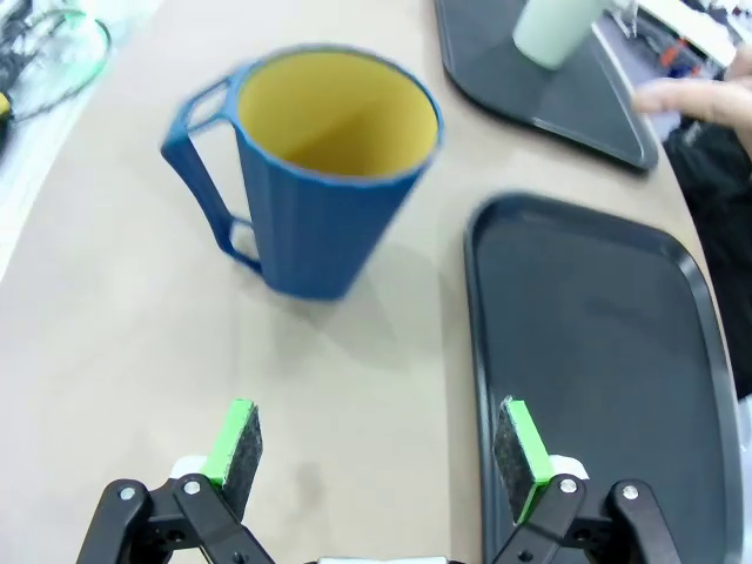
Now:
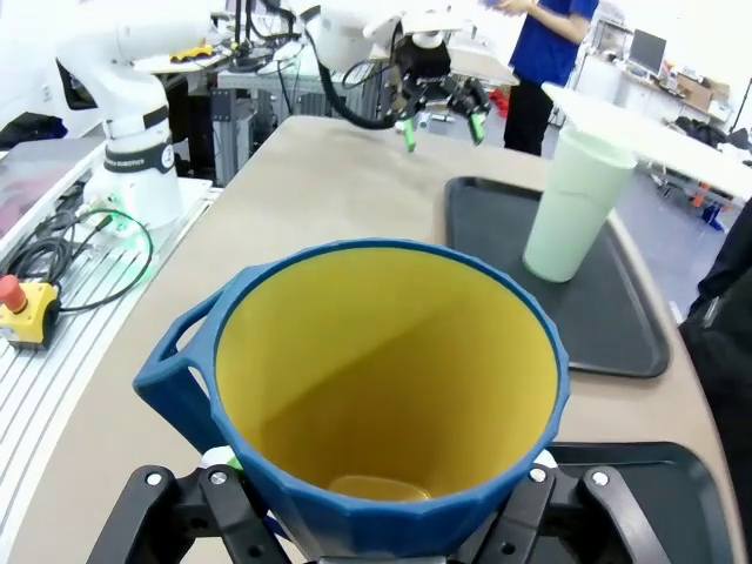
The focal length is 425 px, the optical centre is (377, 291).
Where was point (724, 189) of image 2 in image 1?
[699, 46]
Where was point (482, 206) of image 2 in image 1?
out of view
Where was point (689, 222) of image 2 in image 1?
[655, 76]
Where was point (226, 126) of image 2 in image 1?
out of view
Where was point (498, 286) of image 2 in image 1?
moved
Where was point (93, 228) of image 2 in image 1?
[44, 34]
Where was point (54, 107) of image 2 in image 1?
out of view
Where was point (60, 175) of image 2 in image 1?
out of view
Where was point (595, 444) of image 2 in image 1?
[598, 210]
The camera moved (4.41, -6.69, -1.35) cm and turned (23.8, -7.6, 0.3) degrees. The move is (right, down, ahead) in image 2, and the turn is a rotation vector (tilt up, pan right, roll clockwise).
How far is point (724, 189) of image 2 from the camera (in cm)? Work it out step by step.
Same point in image 1: (699, 46)
Lens distortion: too large to triangulate
Depth by eye ≈ 99.0 cm
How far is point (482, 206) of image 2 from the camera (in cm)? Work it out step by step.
Same point in image 1: out of view, so can't triangulate
Depth by eye ≈ 57.1 cm
